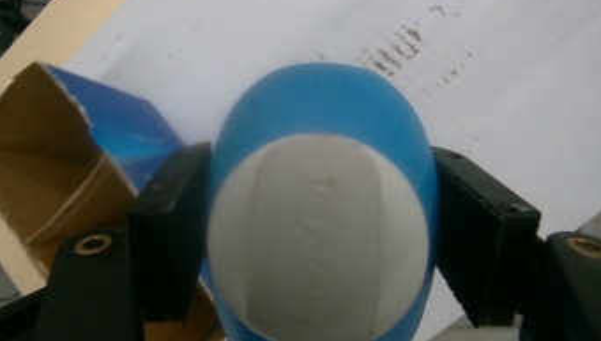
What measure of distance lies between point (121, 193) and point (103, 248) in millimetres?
270

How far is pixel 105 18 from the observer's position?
0.45 meters

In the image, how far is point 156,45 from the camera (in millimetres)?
425

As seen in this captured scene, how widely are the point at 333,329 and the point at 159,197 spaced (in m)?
0.04

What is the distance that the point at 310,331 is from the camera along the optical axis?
7.4 centimetres

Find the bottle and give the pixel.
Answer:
(324, 124)

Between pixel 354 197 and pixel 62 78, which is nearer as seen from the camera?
pixel 354 197

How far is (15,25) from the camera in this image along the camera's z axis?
1.20 m

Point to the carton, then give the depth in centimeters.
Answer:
(66, 151), 38.0 centimeters

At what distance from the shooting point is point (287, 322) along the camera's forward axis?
7.4 centimetres

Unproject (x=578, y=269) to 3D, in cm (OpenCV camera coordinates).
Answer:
(4.6, 1.6, 6.7)

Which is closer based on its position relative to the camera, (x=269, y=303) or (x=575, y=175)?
(x=269, y=303)

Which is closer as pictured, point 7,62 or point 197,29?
point 197,29

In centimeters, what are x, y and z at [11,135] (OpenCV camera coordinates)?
(-24.9, -3.0, 30.9)

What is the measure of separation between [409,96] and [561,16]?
0.506ft

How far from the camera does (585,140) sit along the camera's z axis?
37.0cm

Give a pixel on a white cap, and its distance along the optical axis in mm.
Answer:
[320,239], 71 mm

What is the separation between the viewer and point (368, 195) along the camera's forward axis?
0.231 ft

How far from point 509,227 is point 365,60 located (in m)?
0.34

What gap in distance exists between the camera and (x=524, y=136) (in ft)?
1.24
